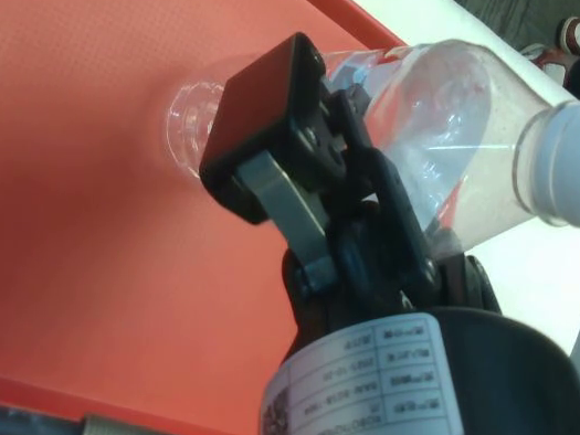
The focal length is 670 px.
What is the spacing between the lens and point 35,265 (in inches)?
12.55

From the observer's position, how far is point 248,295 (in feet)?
1.264

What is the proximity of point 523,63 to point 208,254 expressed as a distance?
281 mm

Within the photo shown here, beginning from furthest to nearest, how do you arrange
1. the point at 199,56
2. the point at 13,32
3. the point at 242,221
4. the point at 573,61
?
the point at 573,61
the point at 242,221
the point at 199,56
the point at 13,32

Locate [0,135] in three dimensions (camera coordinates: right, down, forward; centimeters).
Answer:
(-13.0, -3.7, 30.3)

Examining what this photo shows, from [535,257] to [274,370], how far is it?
243 mm

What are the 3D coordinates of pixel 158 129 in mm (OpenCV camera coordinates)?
(-67, -45, 343)

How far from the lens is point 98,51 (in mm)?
322

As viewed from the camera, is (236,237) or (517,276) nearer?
(236,237)

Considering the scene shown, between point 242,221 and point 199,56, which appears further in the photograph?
point 242,221

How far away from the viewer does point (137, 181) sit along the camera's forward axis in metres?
0.341

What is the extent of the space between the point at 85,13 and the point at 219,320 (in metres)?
0.174

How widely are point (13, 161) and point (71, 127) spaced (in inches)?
1.21

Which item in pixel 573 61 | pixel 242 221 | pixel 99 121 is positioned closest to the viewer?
pixel 99 121

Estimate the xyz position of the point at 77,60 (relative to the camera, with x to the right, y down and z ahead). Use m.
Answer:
(-0.100, -0.074, 0.317)

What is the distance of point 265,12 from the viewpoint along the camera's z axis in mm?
368

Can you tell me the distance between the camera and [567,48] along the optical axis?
5.412ft

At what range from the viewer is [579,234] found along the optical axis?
55.2 cm

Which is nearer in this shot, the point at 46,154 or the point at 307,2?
the point at 46,154

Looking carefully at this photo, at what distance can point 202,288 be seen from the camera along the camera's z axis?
36.9 centimetres

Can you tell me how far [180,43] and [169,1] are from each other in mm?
21

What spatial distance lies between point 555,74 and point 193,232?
134.8cm

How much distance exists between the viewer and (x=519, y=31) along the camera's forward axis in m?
1.576
